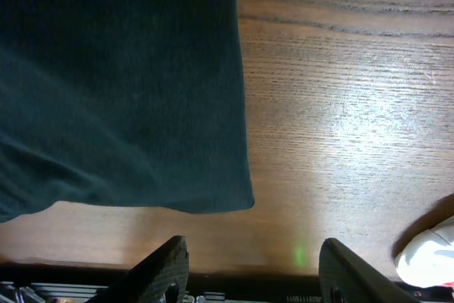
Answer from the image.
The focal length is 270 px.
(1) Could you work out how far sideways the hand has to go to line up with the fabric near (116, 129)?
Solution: left by 8.9 centimeters
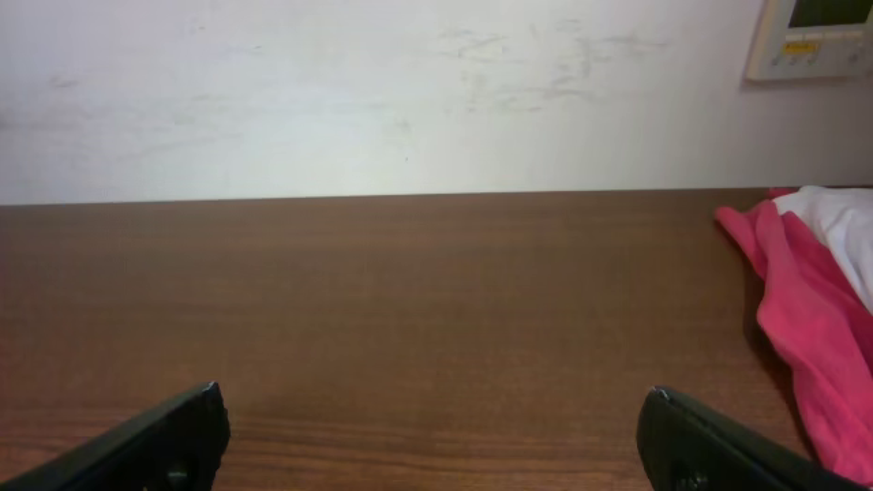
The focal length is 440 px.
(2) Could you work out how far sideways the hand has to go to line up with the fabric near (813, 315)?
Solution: right by 28.6 centimeters
